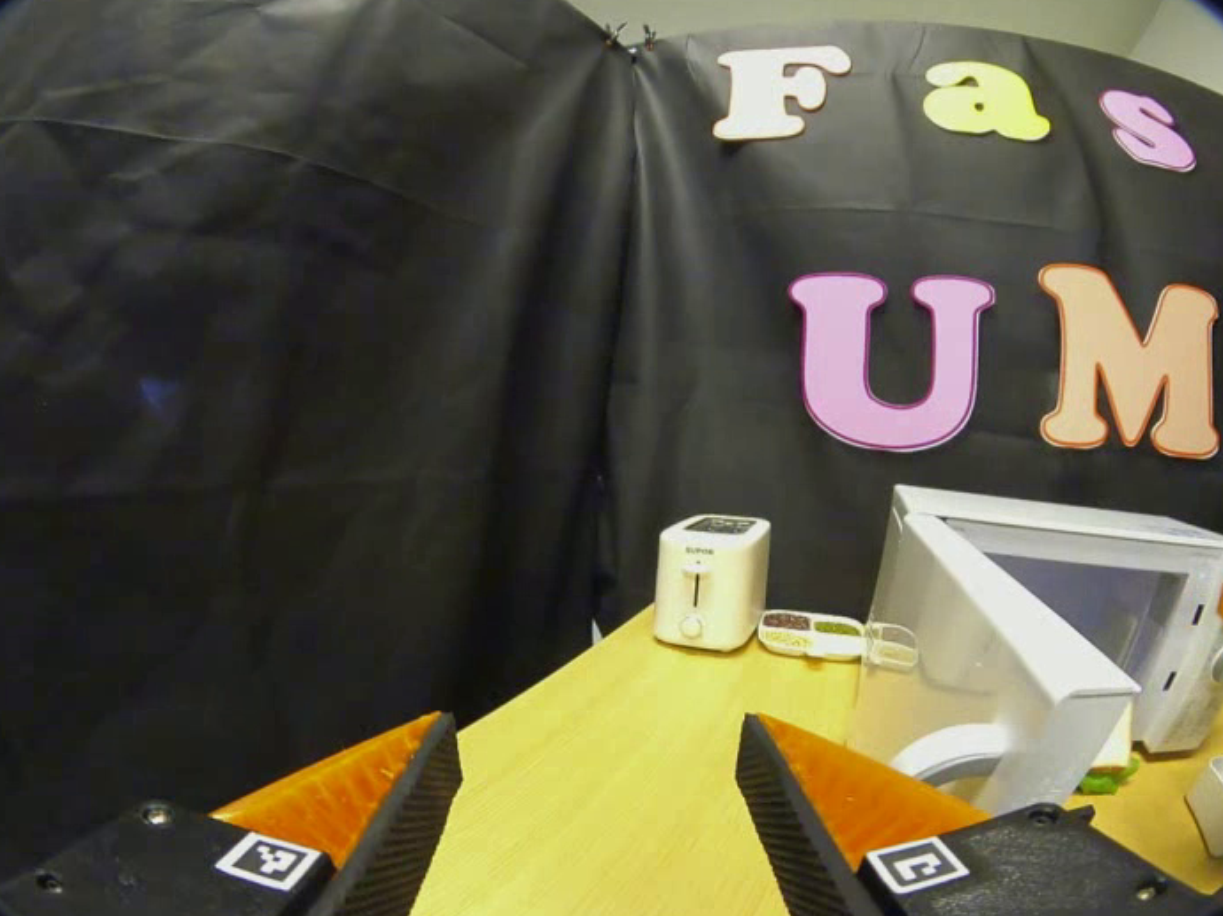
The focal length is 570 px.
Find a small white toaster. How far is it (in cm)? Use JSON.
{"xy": [708, 546], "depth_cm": 64.9}
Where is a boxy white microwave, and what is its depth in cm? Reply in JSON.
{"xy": [1046, 626], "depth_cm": 15.0}
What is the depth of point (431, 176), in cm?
56.4
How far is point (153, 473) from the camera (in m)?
0.363
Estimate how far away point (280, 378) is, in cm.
45.6
